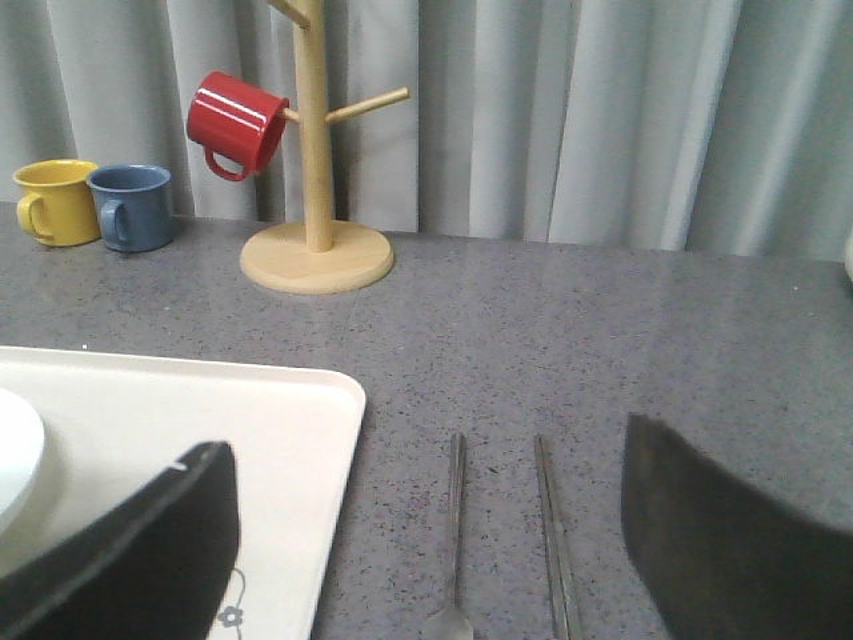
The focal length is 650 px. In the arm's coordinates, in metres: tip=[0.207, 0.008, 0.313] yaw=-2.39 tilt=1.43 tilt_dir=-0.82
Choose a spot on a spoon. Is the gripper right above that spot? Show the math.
Spoon: at (445, 620)
Going straight down, the gripper lands: below the picture
Offset right in the picture ≈ 0.007 m
Offset up in the picture ≈ 0.121 m
Picture right, in the arm's axes = (cos(yaw), sin(yaw)) = (cos(-2.39), sin(-2.39)) = (-0.731, -0.683)
Picture up, in the arm's axes = (-sin(yaw), cos(yaw)) = (0.683, -0.731)
Move = offset right × picture right + offset up × picture up = 0.007 × (-0.731, -0.683) + 0.121 × (0.683, -0.731) = (0.078, -0.093) m
Goal = tip + move = (0.207, 0.008) + (0.078, -0.093) = (0.285, -0.085) m
Distance to move = √(0.078² + (-0.093)²) = 0.121 m
Lined up (within 0.02 m)? 0.121 ≥ 0.02, so no
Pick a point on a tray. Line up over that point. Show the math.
Tray: at (120, 414)
Going straight down, the gripper lands: below the picture
Offset right in the picture ≈ -0.206 m
Offset up in the picture ≈ 0.263 m
Picture right, in the arm's axes = (cos(yaw), sin(yaw)) = (cos(-2.39), sin(-2.39)) = (-0.731, -0.683)
Picture up, in the arm's axes = (-sin(yaw), cos(yaw)) = (0.683, -0.731)
Move = offset right × picture right + offset up × picture up = -0.206 × (-0.731, -0.683) + 0.263 × (0.683, -0.731) = (0.330, -0.052) m
Goal = tip + move = (0.207, 0.008) + (0.330, -0.052) = (0.537, -0.044) m
Distance to move = √(0.330² + (-0.052)²) = 0.334 m
Already lined up (within 0.02 m)? 0.334 ≥ 0.02, so no
